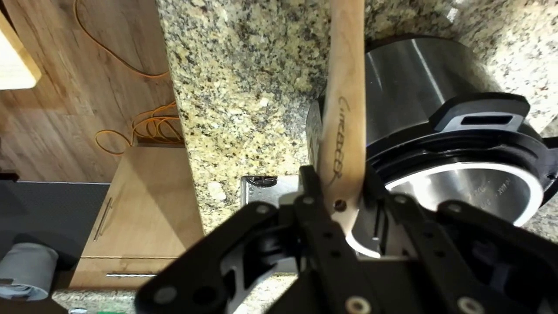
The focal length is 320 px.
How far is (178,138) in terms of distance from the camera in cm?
175.9

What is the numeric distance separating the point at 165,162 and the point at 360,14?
159.8cm

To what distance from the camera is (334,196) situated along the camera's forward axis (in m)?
0.154

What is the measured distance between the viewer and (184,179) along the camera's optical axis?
155.6 centimetres

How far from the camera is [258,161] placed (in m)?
0.593

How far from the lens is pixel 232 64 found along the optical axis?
1.442ft

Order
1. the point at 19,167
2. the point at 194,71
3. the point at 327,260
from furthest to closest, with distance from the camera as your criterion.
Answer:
the point at 19,167, the point at 194,71, the point at 327,260

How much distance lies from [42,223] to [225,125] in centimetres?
265.4

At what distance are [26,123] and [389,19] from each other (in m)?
1.955

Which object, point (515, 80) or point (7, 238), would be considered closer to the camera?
point (515, 80)

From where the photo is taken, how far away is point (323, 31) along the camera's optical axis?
0.404m

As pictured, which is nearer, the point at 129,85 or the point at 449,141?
the point at 449,141

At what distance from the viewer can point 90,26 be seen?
1295 mm

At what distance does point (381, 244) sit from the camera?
13.6cm

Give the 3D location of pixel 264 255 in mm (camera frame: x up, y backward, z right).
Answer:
(-37, -120, -6)

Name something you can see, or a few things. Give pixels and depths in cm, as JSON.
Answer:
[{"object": "handle", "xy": [346, 100], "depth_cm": 15.8}]

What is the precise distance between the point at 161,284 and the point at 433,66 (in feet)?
1.122

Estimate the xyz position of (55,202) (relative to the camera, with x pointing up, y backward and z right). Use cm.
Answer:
(-31.4, -223.3, -157.4)
